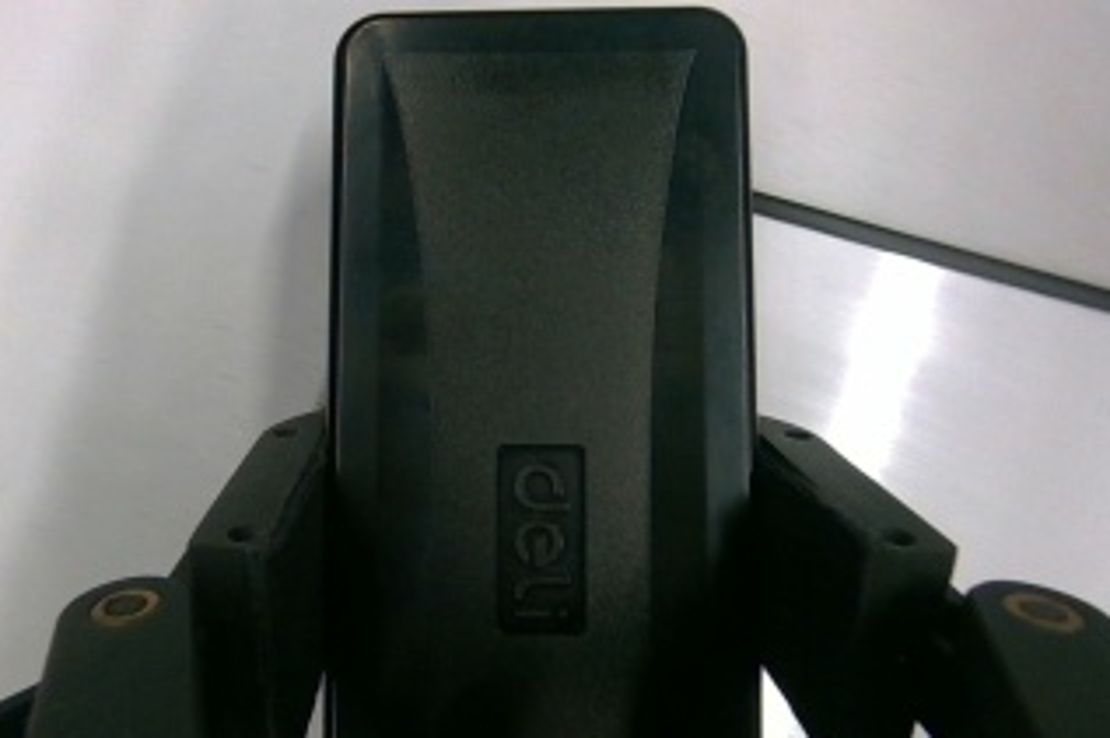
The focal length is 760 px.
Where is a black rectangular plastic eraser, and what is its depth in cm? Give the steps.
Position in the image: (544, 690)
Opposite edges: (334, 424), (751, 424)
Apparent size = 751 - 334 = 417 px
Real size ≈ 4.4 cm
Distance = focal length * real size / apparent size = 760 * 4.4 / 417 = 8.0 cm
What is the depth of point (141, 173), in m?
0.133
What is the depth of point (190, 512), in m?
0.130
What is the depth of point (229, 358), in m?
0.130
